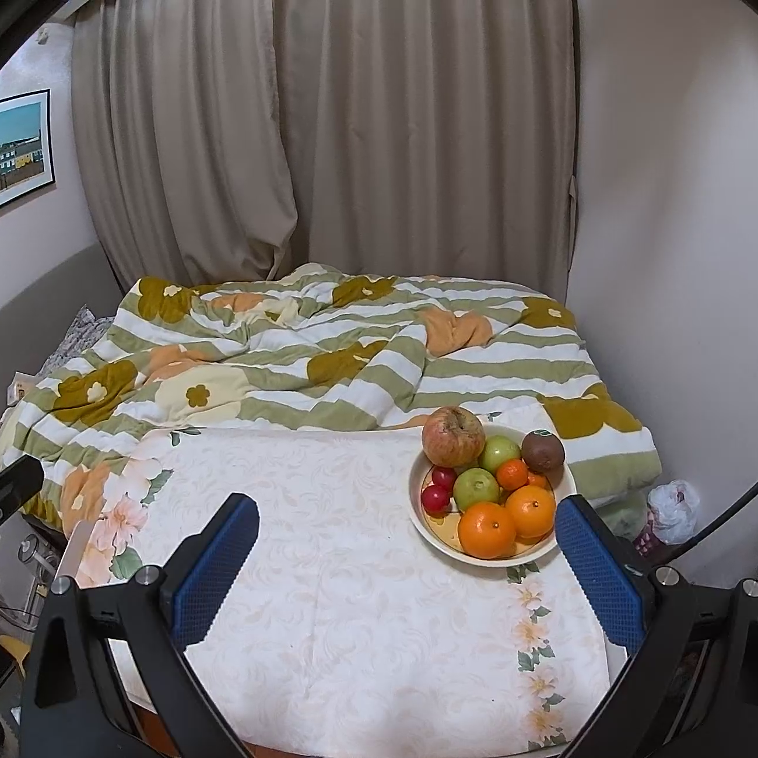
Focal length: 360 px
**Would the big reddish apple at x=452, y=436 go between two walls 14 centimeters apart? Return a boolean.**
True

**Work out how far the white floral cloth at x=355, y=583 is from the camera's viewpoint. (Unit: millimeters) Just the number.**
334

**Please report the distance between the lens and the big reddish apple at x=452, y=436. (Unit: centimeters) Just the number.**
37.6

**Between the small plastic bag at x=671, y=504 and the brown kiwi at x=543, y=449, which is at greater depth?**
small plastic bag

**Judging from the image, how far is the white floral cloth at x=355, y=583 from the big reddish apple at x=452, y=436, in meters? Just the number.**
0.187

